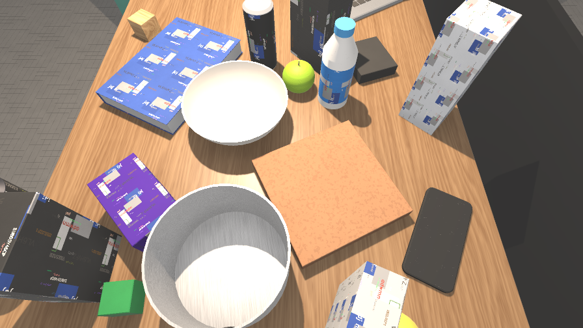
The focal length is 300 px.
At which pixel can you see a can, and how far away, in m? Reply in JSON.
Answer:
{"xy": [260, 31], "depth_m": 0.517}

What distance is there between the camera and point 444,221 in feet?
1.46

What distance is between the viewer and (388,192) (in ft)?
1.48

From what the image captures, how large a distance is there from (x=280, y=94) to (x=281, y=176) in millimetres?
153

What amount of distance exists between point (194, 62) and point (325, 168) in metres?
0.34

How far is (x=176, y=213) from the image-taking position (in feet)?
1.25

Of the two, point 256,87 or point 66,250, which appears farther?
point 256,87

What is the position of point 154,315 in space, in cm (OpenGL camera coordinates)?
(-18.2, -20.2, -39.3)

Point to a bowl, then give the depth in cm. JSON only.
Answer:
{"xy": [234, 102], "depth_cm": 56.2}

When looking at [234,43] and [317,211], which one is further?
[234,43]

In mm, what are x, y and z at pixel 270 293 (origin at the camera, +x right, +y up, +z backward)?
(-29, -176, -402)

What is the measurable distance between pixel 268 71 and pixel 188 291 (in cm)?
37.8

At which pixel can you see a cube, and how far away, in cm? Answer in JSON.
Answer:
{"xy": [144, 25], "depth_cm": 62.2}

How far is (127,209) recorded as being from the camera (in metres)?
0.40

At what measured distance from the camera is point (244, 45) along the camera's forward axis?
25.32 inches

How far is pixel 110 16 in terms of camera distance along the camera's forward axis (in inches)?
68.56

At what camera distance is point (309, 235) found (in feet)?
1.38

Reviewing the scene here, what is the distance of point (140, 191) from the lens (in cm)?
40.7

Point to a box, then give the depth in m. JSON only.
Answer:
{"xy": [373, 61], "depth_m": 0.584}

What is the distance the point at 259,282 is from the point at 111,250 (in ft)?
0.71
